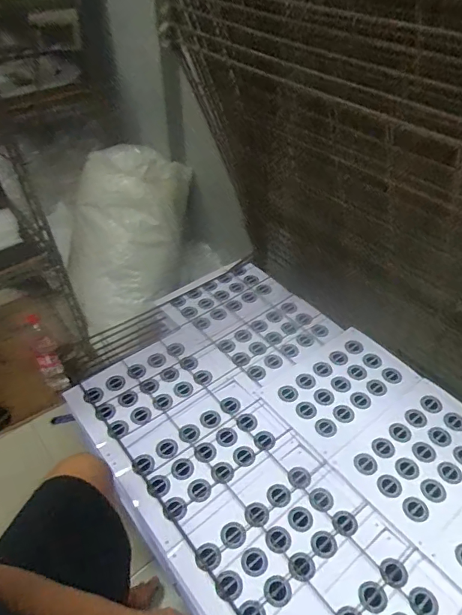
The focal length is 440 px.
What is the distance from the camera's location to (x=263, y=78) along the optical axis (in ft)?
2.487

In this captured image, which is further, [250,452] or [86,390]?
[86,390]

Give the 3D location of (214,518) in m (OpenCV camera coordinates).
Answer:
(-0.030, 0.388, 0.806)

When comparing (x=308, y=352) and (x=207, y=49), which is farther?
(x=308, y=352)

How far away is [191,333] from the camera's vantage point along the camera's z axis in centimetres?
115.9

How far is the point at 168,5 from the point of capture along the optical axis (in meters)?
0.815

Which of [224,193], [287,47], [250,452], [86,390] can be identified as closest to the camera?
[287,47]

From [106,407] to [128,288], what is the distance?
598mm

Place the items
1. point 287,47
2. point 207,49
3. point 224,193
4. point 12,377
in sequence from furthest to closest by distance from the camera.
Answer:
1. point 224,193
2. point 12,377
3. point 207,49
4. point 287,47

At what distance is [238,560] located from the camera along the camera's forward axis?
75.3 cm

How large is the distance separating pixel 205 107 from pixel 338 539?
0.897 m

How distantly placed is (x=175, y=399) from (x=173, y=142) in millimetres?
962

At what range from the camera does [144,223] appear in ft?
4.851

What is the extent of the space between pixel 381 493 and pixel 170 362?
541 mm

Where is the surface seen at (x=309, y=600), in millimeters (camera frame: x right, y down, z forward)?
(126, 473, 708)

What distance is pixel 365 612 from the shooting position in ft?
2.276

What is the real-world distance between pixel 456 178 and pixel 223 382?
25.94 inches

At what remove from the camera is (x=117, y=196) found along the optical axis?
1.455m

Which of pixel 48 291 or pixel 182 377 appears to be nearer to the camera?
pixel 182 377

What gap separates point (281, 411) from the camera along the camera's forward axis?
3.172ft

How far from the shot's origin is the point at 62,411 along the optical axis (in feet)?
4.785

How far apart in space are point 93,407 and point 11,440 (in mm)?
626

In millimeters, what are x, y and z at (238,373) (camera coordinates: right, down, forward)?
(18, 157, 1052)
